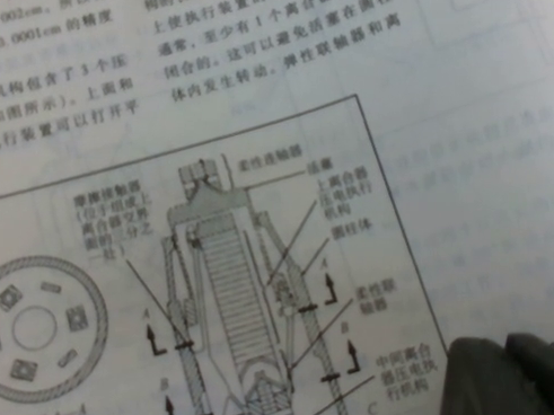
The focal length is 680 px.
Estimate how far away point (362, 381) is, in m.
0.127
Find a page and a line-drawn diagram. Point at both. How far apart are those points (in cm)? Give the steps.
Page: at (209, 187), depth ≈ 13.4 cm
Line-drawn diagram: at (36, 315), depth ≈ 12.9 cm
Difference across the image ≈ 4.0 cm
Depth difference = 13.4 - 12.9 = 0.5 cm
Distance = √(difference across the image² + depth difference²) = √(4.0² + 0.5²) = 4.0 cm
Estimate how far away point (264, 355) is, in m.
0.127
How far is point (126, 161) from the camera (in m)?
0.135
